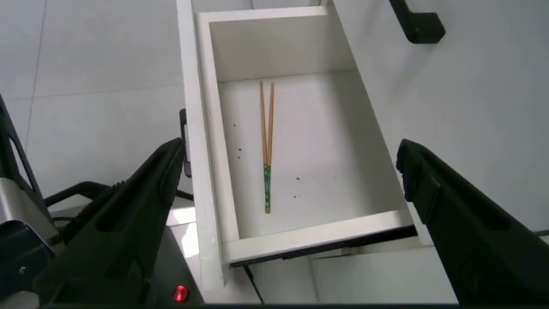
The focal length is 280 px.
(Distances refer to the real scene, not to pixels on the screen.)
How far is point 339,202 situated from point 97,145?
2.475 ft

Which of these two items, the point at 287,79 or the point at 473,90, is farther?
the point at 287,79

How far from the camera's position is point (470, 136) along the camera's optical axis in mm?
186

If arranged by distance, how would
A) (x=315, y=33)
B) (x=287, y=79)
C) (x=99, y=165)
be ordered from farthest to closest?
(x=99, y=165) → (x=287, y=79) → (x=315, y=33)

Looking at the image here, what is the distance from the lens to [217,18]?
0.381 meters

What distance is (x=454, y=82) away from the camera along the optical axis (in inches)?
7.64

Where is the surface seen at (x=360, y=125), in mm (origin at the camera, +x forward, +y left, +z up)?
(489, -157, 51)

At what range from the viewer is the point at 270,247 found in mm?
281

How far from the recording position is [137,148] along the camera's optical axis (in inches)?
32.91

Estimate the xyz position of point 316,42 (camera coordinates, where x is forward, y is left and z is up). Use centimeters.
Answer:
(44.7, -7.2, 18.1)

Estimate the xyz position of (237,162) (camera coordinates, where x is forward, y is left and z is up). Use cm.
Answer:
(45.7, 5.7, -1.3)

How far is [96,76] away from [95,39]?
165 millimetres

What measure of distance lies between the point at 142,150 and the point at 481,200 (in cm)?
87.7

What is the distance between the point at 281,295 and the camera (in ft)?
2.268

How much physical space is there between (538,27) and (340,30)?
0.316m

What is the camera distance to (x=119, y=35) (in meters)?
0.987

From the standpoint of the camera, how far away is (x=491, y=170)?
17.5cm

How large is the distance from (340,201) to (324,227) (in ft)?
0.505

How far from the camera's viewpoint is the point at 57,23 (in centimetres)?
100.0

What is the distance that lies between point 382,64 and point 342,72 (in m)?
0.261

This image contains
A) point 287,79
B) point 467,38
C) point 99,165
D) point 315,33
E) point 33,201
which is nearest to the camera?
point 467,38

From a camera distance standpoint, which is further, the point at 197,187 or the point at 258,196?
the point at 258,196

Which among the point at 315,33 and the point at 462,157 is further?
the point at 315,33
